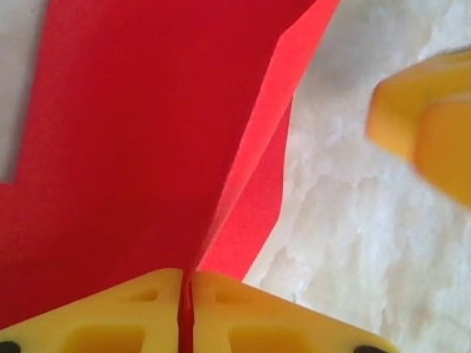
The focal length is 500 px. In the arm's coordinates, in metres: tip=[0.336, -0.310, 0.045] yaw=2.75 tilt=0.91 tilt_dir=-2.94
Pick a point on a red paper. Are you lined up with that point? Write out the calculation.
Red paper: pixel (191, 8)
Going straight down, the gripper lands at: (119, 269)
Error right in the picture ≈ 0.021 m
Error up in the picture ≈ 0.060 m
Picture right, in the arm's axes = (cos(yaw), sin(yaw)) = (cos(2.75), sin(2.75)) = (-0.924, 0.382)
Picture up, in the arm's axes = (-sin(yaw), cos(yaw)) = (-0.382, -0.924)
Move = error right × picture right + error up × picture up = 0.021 × (-0.924, 0.382) + 0.060 × (-0.382, -0.924) = (-0.042, -0.047) m
Goal = tip + move = (0.336, -0.310) + (-0.042, -0.047) = (0.294, -0.357) m
Distance to move = √((-0.042)² + (-0.047)²) = 0.063 m
Lined up (within 0.02 m)? 0.063 ≥ 0.02, so no
